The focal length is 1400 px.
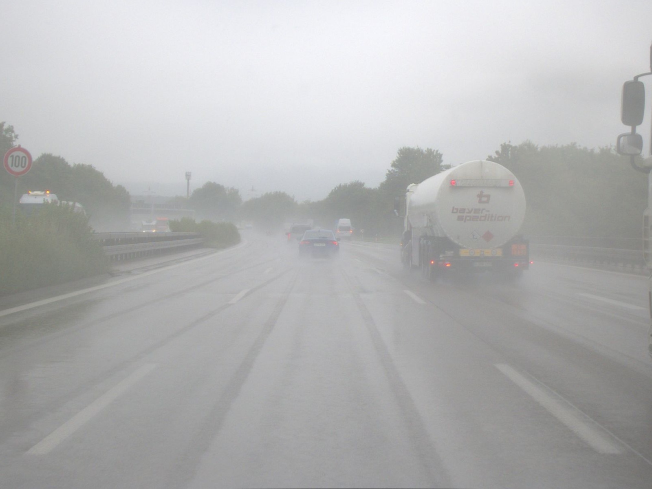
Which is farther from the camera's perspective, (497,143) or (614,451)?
(497,143)

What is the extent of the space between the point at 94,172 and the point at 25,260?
6.77 metres

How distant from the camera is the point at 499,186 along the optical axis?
35.7 metres

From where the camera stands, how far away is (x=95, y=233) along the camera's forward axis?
133ft

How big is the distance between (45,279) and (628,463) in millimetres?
23603

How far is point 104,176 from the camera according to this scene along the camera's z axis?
36.3 meters

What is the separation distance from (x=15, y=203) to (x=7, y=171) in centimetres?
83

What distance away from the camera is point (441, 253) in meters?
36.0

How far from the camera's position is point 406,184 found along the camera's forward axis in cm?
3599

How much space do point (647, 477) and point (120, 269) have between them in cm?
2881

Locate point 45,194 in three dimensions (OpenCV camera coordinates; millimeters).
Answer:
(-7211, -1274, 36052)

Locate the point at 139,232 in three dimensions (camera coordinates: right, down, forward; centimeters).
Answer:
(-484, -31, 3635)

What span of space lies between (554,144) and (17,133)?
13.7m

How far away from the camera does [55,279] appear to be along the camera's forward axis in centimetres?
3223

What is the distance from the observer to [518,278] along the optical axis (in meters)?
35.8

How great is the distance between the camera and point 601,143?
117ft

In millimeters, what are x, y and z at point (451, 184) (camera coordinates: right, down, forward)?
(3240, -1532, 35891)

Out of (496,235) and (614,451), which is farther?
(496,235)

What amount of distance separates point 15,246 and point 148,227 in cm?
709

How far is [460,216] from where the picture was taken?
35.9 meters
